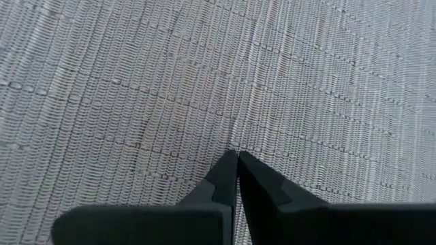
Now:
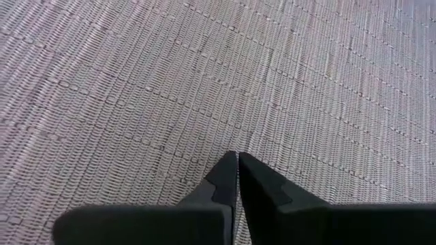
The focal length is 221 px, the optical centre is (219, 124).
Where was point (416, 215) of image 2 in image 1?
on the gripper
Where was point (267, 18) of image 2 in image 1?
out of view
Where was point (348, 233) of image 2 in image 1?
on the gripper
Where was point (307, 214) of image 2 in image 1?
on the gripper
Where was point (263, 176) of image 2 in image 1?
on the gripper
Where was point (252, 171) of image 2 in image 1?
on the gripper
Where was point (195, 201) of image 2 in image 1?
on the gripper
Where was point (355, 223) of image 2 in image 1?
on the gripper
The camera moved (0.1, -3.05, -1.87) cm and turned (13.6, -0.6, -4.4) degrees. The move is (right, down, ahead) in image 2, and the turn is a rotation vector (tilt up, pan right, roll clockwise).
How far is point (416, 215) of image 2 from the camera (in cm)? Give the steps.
Match in image 1: it moves with the camera, so can't triangulate
Estimated depth ≈ 3.5 cm
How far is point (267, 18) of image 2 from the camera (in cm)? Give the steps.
Match in image 1: out of view, so can't triangulate
Estimated depth ≈ 15.1 cm
